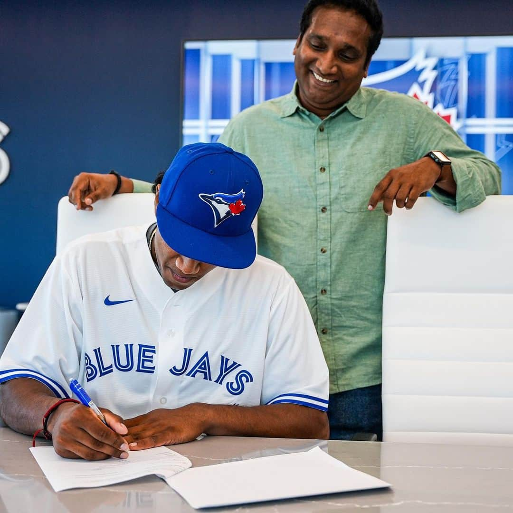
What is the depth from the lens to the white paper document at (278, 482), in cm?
110.5
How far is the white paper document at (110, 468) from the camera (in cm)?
115.0
